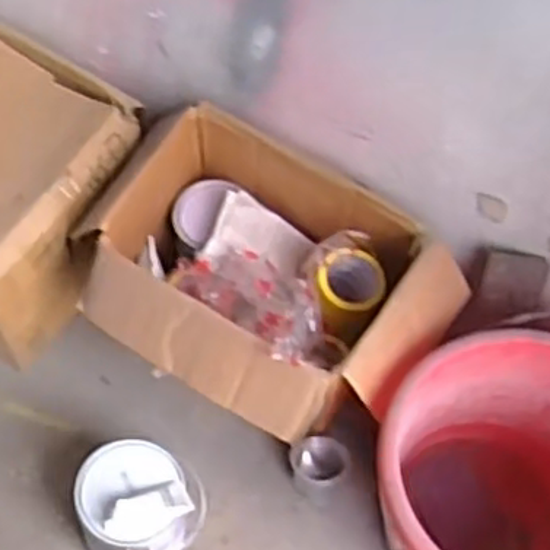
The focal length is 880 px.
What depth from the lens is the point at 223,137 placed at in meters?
1.396

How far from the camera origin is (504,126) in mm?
1168

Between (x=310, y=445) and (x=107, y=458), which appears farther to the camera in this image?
(x=310, y=445)

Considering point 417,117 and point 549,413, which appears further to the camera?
point 549,413

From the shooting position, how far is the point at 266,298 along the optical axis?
1301mm

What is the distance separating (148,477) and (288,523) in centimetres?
28.4

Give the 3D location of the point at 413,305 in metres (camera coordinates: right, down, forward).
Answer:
(0.185, 0.042, 1.200)

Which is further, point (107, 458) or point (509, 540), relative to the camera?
point (509, 540)

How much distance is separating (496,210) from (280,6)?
411 millimetres

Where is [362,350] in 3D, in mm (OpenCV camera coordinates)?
(115, 101, 1181)

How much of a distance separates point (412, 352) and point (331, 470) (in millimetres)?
270

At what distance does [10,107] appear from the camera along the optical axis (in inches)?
55.81

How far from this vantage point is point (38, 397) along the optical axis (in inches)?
58.13

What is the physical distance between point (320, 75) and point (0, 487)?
0.814 meters

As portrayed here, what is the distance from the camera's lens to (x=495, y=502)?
141.7cm

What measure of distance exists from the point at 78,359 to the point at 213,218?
363mm

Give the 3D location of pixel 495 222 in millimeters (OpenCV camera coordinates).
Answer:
(311, -74, 1279)

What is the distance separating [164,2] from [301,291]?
0.484 metres

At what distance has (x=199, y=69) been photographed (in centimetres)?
134.6

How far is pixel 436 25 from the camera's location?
1.080m

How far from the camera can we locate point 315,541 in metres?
1.388
